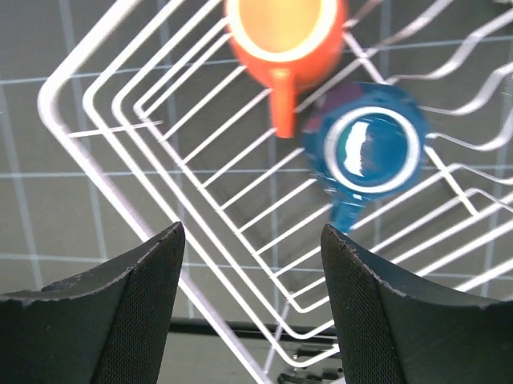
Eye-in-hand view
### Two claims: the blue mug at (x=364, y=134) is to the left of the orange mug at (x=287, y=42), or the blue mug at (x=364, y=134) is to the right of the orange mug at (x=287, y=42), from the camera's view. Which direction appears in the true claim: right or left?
Right

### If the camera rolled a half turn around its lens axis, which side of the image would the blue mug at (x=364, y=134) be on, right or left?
Left

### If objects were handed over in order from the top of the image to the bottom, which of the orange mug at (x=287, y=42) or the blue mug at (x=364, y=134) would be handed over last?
The blue mug

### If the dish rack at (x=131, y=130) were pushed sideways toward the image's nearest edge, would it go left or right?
Left

